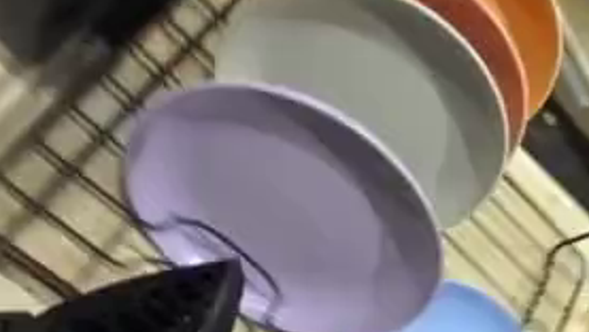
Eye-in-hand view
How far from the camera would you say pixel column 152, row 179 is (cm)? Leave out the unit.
41.8

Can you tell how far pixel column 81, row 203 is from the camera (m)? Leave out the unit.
0.456

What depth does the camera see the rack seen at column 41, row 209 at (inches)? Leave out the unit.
17.4

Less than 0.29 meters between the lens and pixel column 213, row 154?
no

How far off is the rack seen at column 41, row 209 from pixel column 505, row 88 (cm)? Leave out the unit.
26.0

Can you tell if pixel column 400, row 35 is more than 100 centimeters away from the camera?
no

